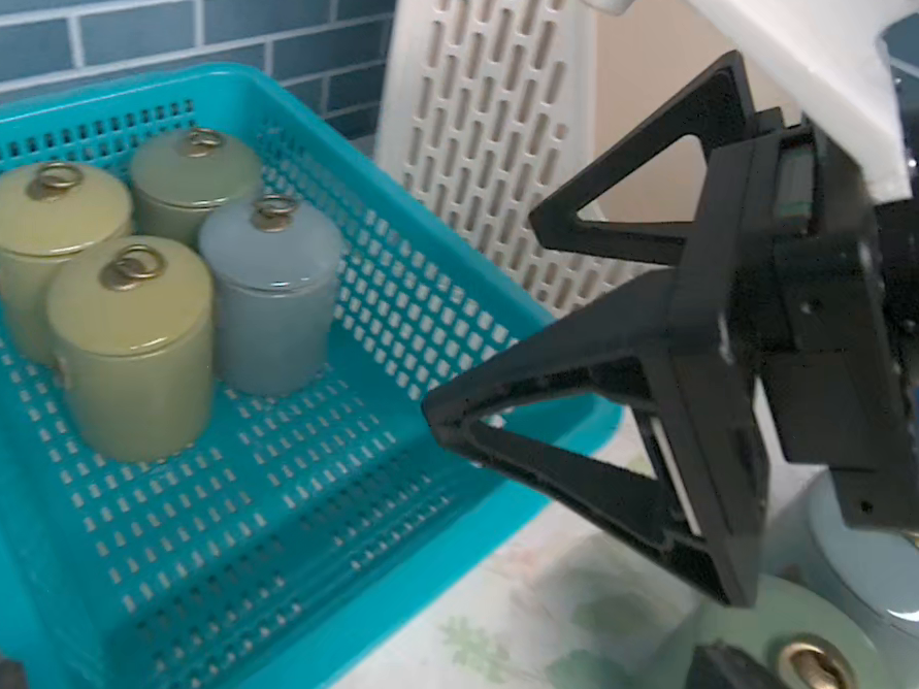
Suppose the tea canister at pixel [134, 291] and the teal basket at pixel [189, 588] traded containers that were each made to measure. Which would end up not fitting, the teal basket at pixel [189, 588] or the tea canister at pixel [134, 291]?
the teal basket
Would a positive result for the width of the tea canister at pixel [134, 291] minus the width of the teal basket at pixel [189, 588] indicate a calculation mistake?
yes
